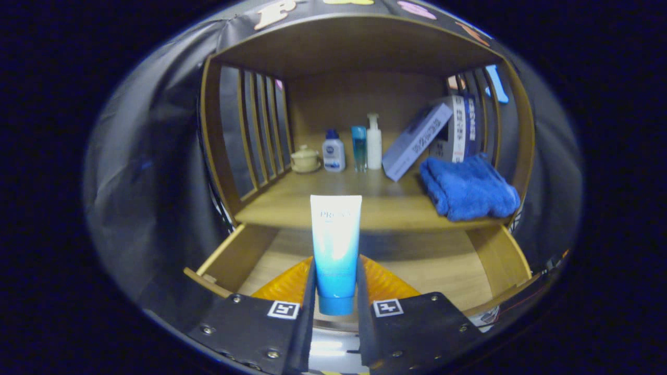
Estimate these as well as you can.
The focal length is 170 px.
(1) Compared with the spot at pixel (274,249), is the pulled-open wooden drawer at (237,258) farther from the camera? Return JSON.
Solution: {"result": false}
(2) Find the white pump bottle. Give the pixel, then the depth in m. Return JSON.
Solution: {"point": [373, 141], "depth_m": 0.43}
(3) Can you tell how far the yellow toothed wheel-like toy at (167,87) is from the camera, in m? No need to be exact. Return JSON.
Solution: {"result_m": null}
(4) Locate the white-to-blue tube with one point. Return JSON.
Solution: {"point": [335, 250]}
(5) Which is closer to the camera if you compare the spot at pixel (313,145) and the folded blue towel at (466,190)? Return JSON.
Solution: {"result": "folded blue towel at (466,190)"}
